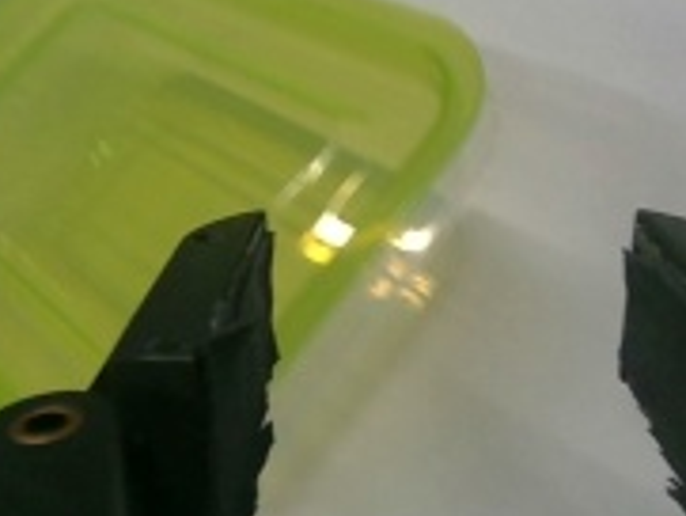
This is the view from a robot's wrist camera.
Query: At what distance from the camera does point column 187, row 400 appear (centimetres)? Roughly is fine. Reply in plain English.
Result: Point column 187, row 400 sits 7 cm from the camera.
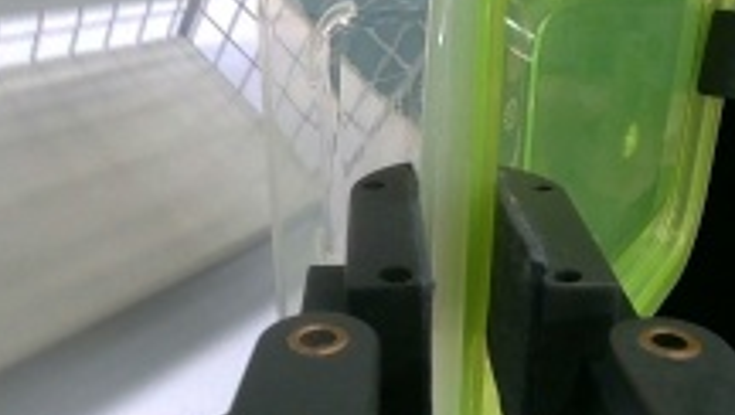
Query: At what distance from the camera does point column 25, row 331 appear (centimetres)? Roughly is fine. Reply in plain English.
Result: Point column 25, row 331 sits 32 cm from the camera.
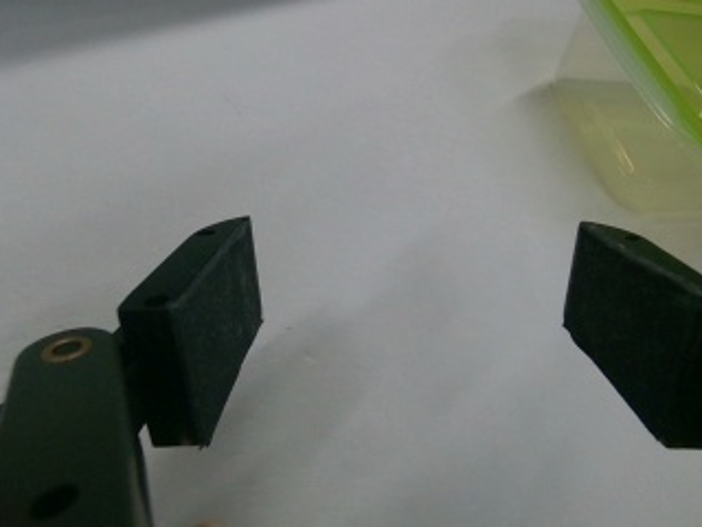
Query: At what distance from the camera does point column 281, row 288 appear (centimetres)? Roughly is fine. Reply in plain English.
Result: Point column 281, row 288 sits 14 cm from the camera.
